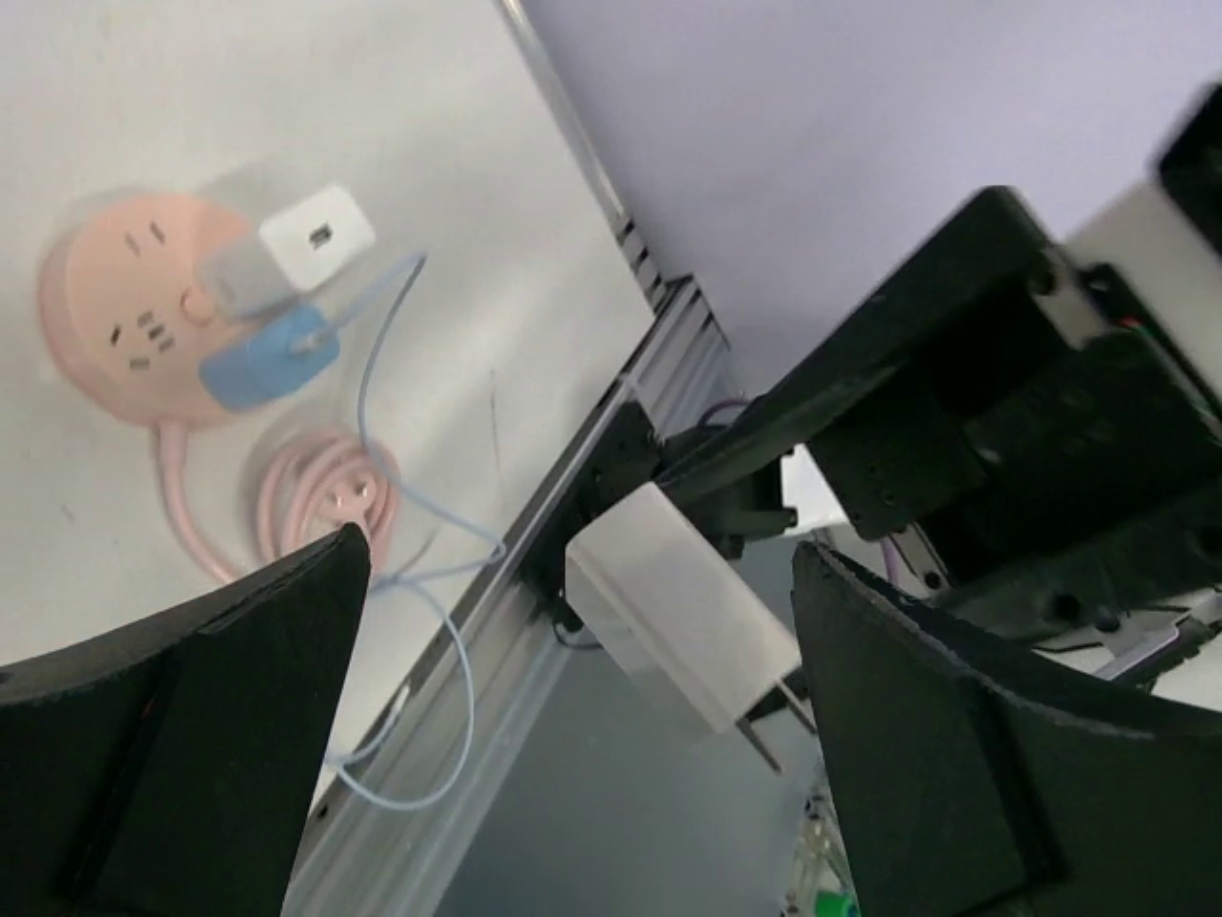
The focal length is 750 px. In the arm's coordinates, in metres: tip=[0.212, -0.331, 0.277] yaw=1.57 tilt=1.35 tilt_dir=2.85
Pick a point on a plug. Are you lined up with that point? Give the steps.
Plug: pixel (316, 237)
Spot straight below the gripper: (87, 627)
Error right in the image ~ 0.021 m
Error up in the image ~ 0.159 m
Image right, in the arm's axes = (cos(yaw), sin(yaw)) = (cos(1.57), sin(1.57)) = (0.001, 1.000)
Image up, in the arm's axes = (-sin(yaw), cos(yaw)) = (-1.000, 0.001)
Move = error right * image right + error up * image up = 0.021 * (0.001, 1.000) + 0.159 * (-1.000, 0.001) = (-0.159, 0.021) m
Target = tip + move = (0.212, -0.331) + (-0.159, 0.021) = (0.053, -0.310) m
Distance to move = sqrt((-0.159)**2 + 0.021**2) = 0.160 m
Lined up (within 0.02 m)? 0.160 >= 0.02, so no
